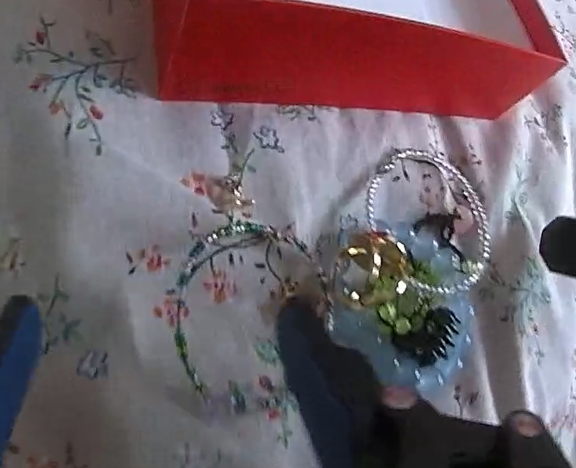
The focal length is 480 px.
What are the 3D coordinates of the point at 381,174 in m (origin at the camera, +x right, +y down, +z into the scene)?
(0.040, -0.024, 0.195)

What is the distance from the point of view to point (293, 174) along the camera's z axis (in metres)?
0.177

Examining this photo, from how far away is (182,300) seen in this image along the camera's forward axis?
147mm

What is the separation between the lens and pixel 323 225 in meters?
0.178

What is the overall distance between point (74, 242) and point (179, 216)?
3.5cm

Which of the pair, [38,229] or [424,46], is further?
[424,46]

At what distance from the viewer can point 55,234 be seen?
0.136 m

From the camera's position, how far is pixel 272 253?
0.544 feet

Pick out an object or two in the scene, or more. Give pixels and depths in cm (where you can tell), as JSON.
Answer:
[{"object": "thin green beaded bracelet", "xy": [184, 276]}, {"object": "red box", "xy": [330, 72], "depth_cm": 16.6}, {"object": "silver twisted bangle", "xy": [421, 156]}]

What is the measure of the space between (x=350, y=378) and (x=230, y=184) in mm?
92

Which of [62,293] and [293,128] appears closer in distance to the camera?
[62,293]

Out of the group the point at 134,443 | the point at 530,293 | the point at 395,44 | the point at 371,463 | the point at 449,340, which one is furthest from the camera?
the point at 530,293

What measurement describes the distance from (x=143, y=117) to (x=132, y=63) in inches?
0.90

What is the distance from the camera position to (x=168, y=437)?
131mm

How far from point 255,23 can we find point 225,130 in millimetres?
48

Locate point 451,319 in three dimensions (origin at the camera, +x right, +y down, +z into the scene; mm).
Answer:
(66, 34, 179)

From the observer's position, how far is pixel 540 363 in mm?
203

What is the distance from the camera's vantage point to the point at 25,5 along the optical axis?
0.144 metres
